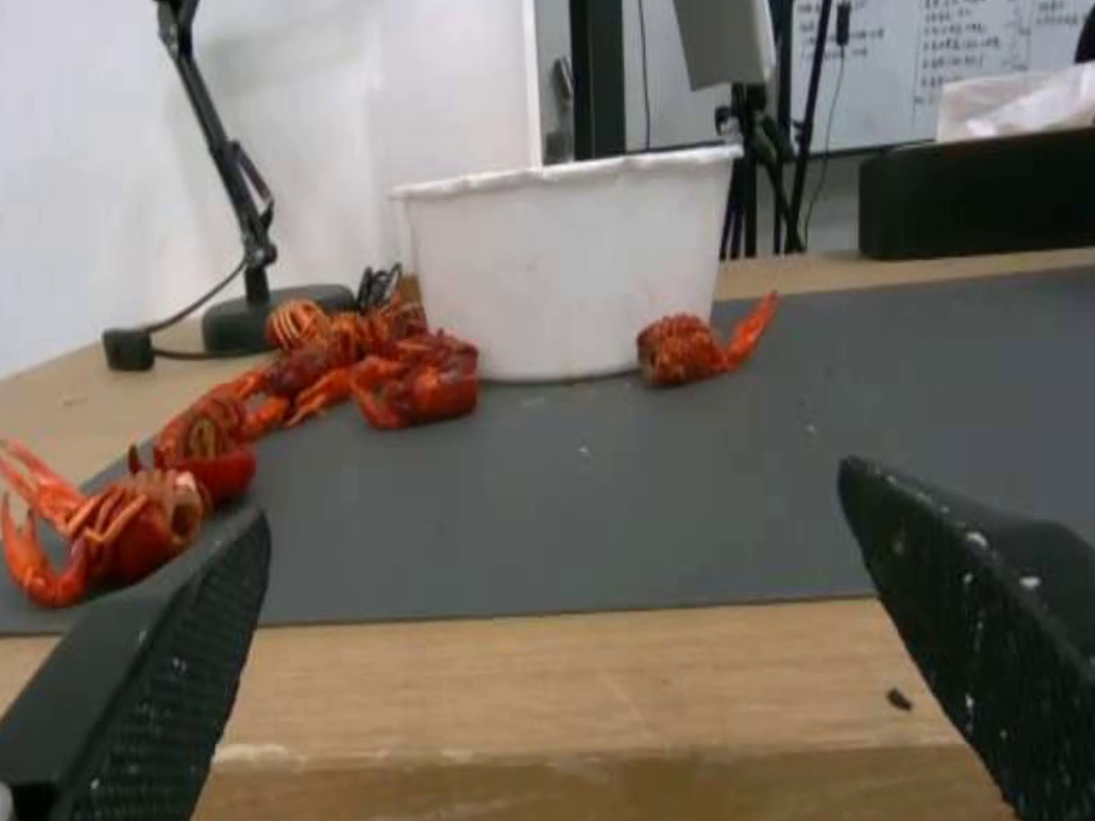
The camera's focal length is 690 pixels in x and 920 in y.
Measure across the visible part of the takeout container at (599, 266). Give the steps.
Real span ≈ 17.9 cm
Edge pixels: (422, 289), (719, 252)
Span in pixels = √((719 − 422)² + (289 − 252)²) = 299 px
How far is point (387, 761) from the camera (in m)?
0.16
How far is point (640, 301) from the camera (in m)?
0.38
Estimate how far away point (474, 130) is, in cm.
71.3
